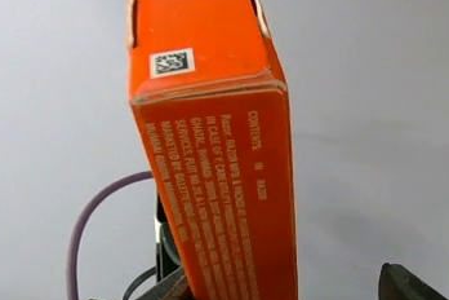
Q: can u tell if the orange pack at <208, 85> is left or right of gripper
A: left
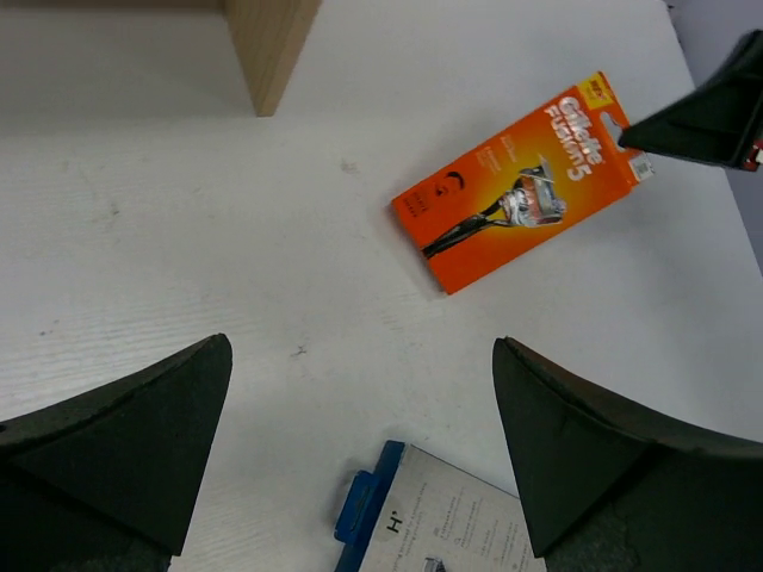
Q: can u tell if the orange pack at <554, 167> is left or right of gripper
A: right
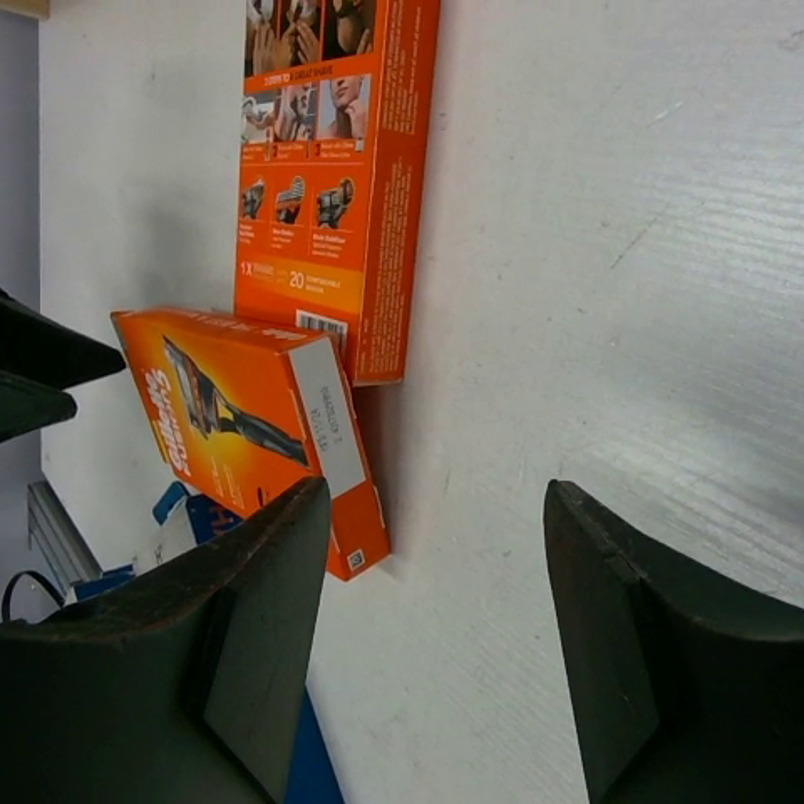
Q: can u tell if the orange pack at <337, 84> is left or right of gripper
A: left
